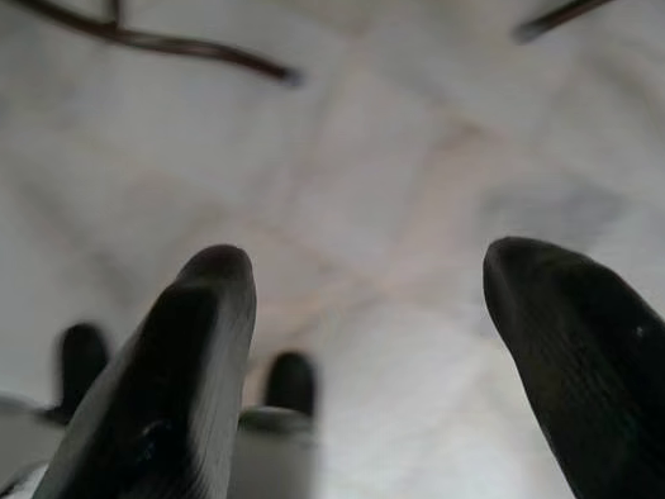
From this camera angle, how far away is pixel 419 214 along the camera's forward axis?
683 mm

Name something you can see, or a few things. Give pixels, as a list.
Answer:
- pale marble floor [395, 114]
- dark table legs [204, 52]

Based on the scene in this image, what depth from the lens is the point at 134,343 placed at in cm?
6.7

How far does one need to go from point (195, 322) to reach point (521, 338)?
0.181 feet

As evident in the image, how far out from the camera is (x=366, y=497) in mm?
641

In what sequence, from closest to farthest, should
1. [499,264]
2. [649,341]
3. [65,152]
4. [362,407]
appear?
[649,341]
[499,264]
[362,407]
[65,152]

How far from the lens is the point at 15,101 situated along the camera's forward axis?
2.529ft

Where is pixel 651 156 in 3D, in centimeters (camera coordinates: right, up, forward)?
(47.5, 13.9, 75.6)

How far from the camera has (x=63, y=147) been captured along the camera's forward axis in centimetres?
75.8

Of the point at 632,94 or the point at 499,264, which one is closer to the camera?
the point at 499,264

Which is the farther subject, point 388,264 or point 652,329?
point 388,264

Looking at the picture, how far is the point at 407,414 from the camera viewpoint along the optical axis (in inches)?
25.65

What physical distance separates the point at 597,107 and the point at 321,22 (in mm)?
443

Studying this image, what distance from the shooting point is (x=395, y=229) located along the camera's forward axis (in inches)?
26.68

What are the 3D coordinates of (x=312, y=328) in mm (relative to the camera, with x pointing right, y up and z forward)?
(-27, -102, 661)

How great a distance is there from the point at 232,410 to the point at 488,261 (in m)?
0.06

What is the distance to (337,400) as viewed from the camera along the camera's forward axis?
653 millimetres

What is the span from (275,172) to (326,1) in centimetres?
31.0
